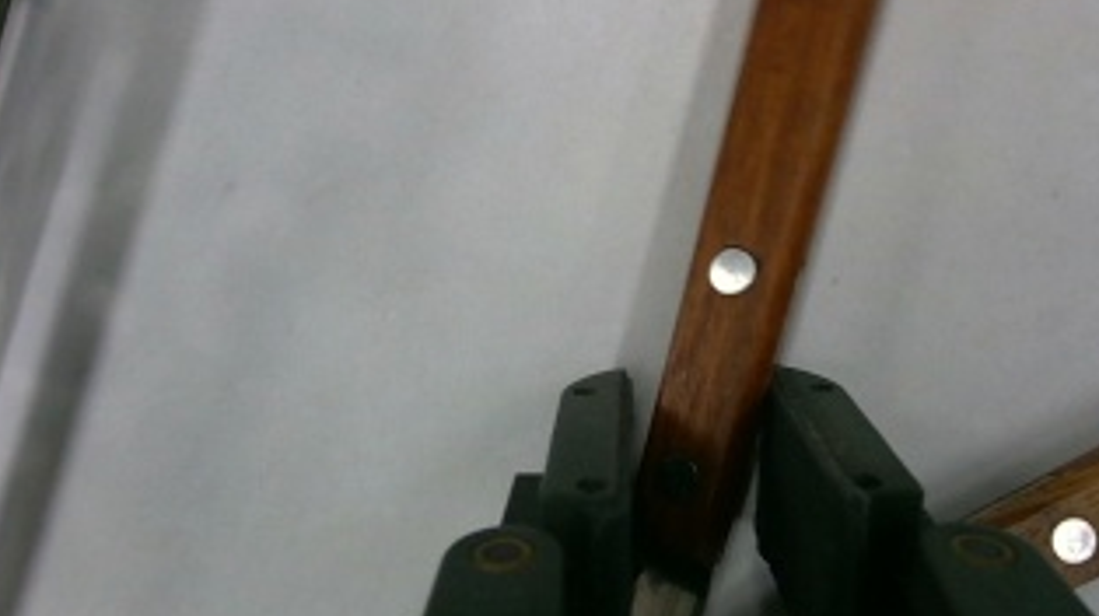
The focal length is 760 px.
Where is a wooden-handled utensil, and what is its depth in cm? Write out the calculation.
Pixel: (747, 222)
Endpoints: (666, 361), (764, 387)
Size in the image = sqrt((764 - 666)^2 + (387 - 361)^2) = 101 px
Physical size: about 1.2 cm
Distance from the camera = focal length * physical size / size in the image = 760 * 1.2 / 101 = 9.0 cm
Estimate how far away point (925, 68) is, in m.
0.106
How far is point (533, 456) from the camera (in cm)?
11.0
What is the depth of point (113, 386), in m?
0.110
